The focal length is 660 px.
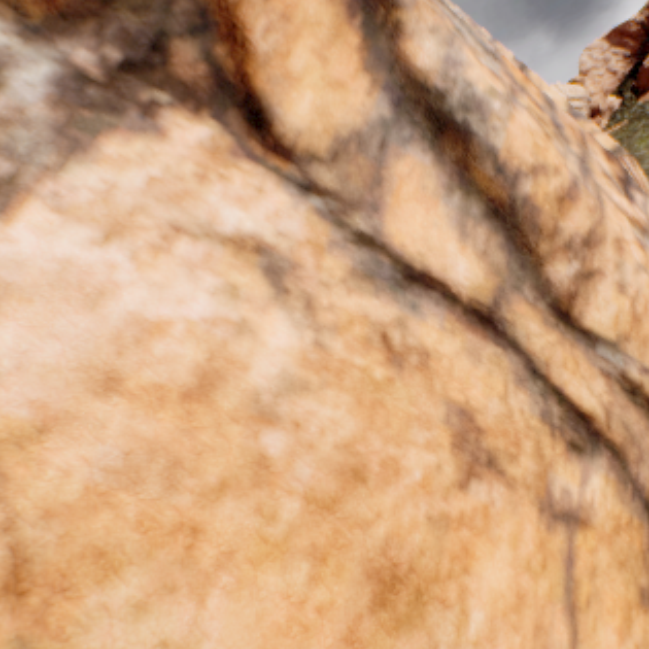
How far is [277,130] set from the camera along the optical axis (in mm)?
4443

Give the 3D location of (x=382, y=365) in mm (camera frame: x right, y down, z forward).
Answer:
(343, 242, 3736)

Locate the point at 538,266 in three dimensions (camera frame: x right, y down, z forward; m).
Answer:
(1.70, -0.45, 5.06)

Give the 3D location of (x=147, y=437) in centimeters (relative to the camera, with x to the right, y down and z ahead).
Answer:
(-71, 48, 286)

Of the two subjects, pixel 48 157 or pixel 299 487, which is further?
pixel 48 157

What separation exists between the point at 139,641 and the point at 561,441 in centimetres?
280

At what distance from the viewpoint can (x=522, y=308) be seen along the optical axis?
4.76 meters

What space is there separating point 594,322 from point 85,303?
150 inches

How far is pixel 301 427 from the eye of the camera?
3235mm

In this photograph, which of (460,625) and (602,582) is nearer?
(460,625)

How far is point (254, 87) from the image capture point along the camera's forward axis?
447cm

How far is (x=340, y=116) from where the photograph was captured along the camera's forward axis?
4.68 meters

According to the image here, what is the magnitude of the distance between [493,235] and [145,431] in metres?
3.11

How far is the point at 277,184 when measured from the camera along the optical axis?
13.8ft

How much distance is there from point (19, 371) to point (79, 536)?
70 centimetres

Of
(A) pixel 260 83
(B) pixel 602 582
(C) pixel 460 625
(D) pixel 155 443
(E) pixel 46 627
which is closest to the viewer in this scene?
(E) pixel 46 627

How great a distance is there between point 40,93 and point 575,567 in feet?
12.8

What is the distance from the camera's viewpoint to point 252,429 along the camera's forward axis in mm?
3104

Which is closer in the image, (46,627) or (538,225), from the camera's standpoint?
(46,627)

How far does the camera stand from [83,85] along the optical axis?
12.8 feet

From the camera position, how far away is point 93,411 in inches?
111

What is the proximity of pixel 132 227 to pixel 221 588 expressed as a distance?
5.88 feet

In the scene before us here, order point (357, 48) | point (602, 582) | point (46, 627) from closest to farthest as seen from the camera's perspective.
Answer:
1. point (46, 627)
2. point (602, 582)
3. point (357, 48)
